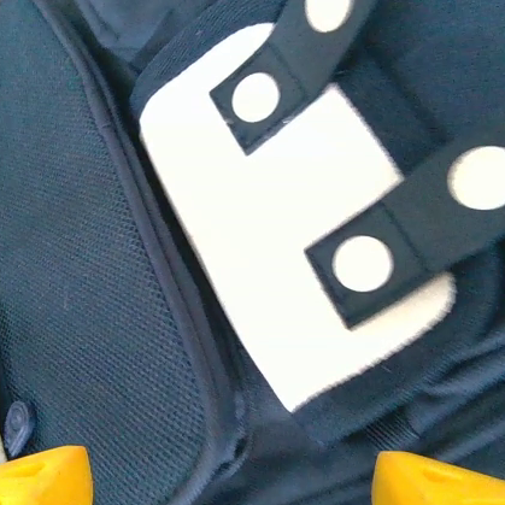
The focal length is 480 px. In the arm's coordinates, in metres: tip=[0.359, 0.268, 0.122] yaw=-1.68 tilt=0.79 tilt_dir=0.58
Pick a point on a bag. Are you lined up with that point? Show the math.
Bag: at (266, 268)
Spot straight below the gripper: (317, 443)
Offset right in the picture ≈ -0.009 m
Offset up in the picture ≈ 0.047 m
Picture right, in the arm's axes = (cos(yaw), sin(yaw)) = (cos(-1.68), sin(-1.68)) = (-0.109, -0.994)
Picture up, in the arm's axes = (-sin(yaw), cos(yaw)) = (0.994, -0.109)
Move = offset right · picture right + offset up · picture up = -0.009 · (-0.109, -0.994) + 0.047 · (0.994, -0.109) = (0.048, 0.004) m
Target = tip + move = (0.359, 0.268) + (0.048, 0.004) = (0.407, 0.272) m
Length of the move = √(0.048² + 0.004²) = 0.048 m
Lined up (within 0.02 m)? 0.048 ≥ 0.02, so no
